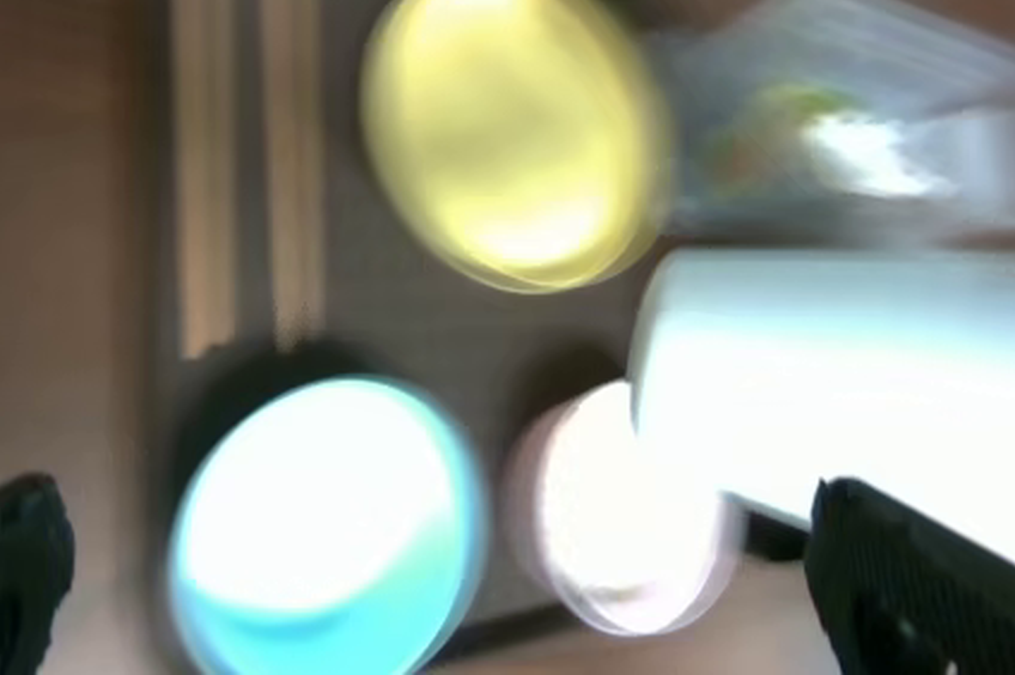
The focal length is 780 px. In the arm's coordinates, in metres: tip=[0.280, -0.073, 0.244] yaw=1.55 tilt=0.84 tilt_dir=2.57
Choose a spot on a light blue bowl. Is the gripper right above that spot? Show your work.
Light blue bowl: at (326, 530)
Going straight down, the gripper lands at: (106, 456)
Offset right in the picture ≈ 0.093 m
Offset up in the picture ≈ -0.031 m
Picture right, in the arm's axes = (cos(yaw), sin(yaw)) = (cos(1.55), sin(1.55)) = (0.021, 1.000)
Picture up, in the arm's axes = (-sin(yaw), cos(yaw)) = (-1.000, 0.021)
Move = offset right * picture right + offset up * picture up = 0.093 * (0.021, 1.000) + (-0.031) * (-1.000, 0.021) = (0.033, 0.092) m
Target = tip + move = (0.280, -0.073) + (0.033, 0.092) = (0.313, 0.019) m
Distance to move = sqrt(0.033^2 + 0.092^2) = 0.098 m
Lined up (within 0.02 m)? 0.098 >= 0.02, so no
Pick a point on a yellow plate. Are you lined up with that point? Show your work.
Yellow plate: at (513, 120)
Going straight down, the gripper lands at: (106, 456)
Offset right in the picture ≈ 0.197 m
Offset up in the picture ≈ 0.183 m
Picture right, in the arm's axes = (cos(yaw), sin(yaw)) = (cos(1.55), sin(1.55)) = (0.021, 1.000)
Picture up, in the arm's axes = (-sin(yaw), cos(yaw)) = (-1.000, 0.021)
Move = offset right * picture right + offset up * picture up = 0.197 * (0.021, 1.000) + 0.183 * (-1.000, 0.021) = (-0.179, 0.201) m
Target = tip + move = (0.280, -0.073) + (-0.179, 0.201) = (0.101, 0.128) m
Distance to move = sqrt((-0.179)^2 + 0.201^2) = 0.269 m
Lined up (within 0.02 m)? 0.269 >= 0.02, so no
